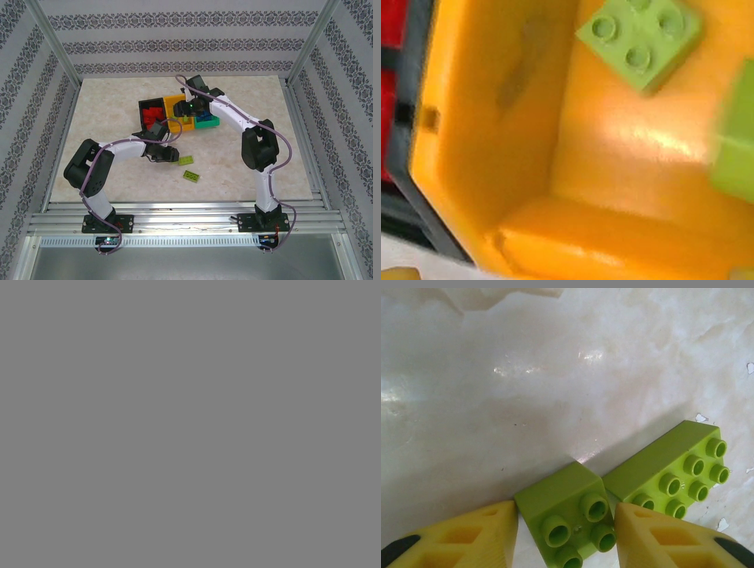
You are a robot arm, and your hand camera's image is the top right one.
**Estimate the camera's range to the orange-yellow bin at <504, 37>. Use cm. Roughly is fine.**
17 centimeters

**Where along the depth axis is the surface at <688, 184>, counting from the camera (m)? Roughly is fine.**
0.20 meters

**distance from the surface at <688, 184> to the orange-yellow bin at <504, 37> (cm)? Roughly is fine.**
9 centimeters

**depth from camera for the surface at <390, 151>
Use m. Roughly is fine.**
0.16 meters

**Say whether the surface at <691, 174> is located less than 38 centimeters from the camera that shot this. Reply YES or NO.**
YES

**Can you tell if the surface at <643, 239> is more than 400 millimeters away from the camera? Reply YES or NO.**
NO

